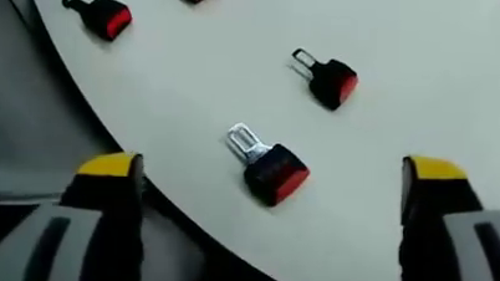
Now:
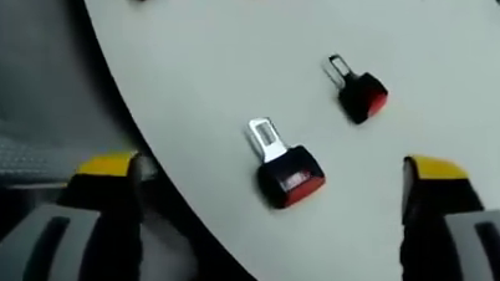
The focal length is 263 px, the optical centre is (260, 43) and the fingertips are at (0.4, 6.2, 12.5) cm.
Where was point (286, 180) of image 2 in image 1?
[272, 178]
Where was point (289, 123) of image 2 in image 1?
[266, 123]
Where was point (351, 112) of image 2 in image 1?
[324, 100]
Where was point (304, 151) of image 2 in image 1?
[282, 148]
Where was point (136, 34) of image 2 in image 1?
[111, 74]
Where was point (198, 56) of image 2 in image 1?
[170, 81]
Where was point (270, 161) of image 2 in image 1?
[254, 163]
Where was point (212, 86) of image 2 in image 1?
[187, 105]
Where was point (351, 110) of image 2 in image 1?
[323, 98]
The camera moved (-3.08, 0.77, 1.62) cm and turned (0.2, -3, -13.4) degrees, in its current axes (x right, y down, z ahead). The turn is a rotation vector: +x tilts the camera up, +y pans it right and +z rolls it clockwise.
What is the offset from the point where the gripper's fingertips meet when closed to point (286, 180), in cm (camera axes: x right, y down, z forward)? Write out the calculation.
Match in image 1: (272, 178)
Lens distortion: too large to triangulate
Depth ≈ 20.0 cm
Right of the camera ≈ 2.3 cm
Down from the camera ≈ 11.6 cm
Offset = (right, down, depth) − fingertips = (2.3, 11.6, 20.0) − (0.4, 6.2, 12.5) = (1.9, 5.4, 7.5) cm
Between the fingers? no
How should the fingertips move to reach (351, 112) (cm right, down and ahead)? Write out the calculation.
Match in image 1: (324, 100)
Lens distortion: too large to triangulate
Depth ≈ 27.8 cm
Right of the camera ≈ 10.3 cm
Down from the camera ≈ 7.8 cm
Offset = (right, down, depth) − fingertips = (10.3, 7.8, 27.8) − (0.4, 6.2, 12.5) = (9.9, 1.6, 15.3) cm
Between the fingers? no
